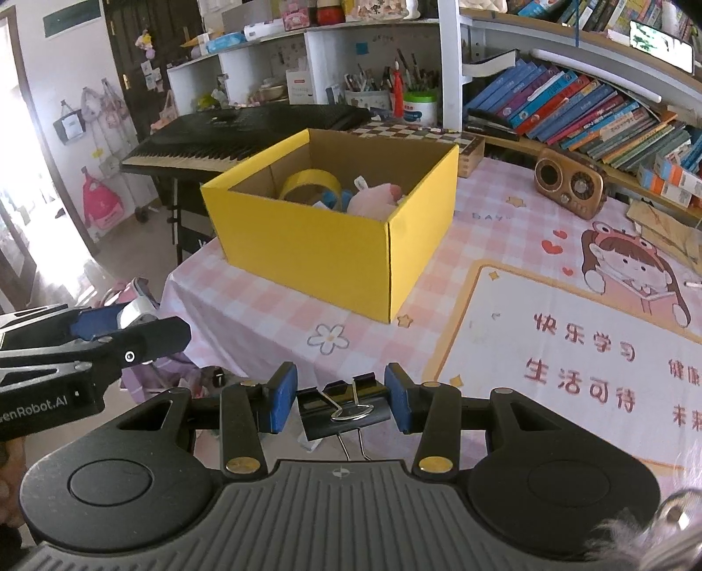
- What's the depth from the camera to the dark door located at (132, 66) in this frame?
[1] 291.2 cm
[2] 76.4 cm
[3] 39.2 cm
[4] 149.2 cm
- 4
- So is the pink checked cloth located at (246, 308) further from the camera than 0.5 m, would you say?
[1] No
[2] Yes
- 1
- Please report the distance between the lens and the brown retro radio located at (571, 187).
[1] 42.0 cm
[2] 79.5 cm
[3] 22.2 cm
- 1
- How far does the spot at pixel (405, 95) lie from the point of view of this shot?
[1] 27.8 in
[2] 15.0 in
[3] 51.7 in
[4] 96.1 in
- 1
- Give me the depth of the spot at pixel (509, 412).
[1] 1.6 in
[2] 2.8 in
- 2
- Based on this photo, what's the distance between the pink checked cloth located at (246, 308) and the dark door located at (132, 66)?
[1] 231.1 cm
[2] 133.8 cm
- 1
